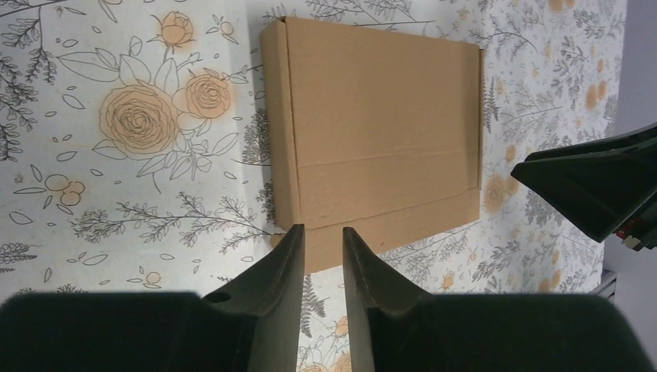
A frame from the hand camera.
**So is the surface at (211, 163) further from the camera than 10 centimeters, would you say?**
yes

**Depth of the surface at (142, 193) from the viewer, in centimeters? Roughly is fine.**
19

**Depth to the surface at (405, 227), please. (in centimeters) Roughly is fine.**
27

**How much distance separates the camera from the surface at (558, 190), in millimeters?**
257

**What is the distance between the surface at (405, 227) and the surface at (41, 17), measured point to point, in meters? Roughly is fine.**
0.25

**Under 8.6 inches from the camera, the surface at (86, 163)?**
yes

